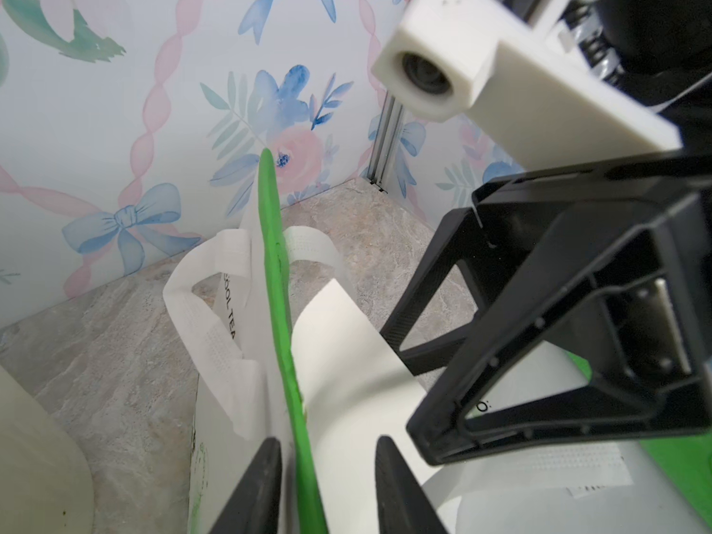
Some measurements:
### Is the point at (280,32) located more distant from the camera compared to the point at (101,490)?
Yes

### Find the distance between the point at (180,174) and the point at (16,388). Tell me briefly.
Estimated: 0.303 metres.

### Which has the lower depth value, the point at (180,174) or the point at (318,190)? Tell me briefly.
The point at (180,174), by the look of it.

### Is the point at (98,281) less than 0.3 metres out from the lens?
No

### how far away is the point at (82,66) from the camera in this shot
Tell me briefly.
It's 0.291 metres away.

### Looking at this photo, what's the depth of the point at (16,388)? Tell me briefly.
About 0.191 metres.

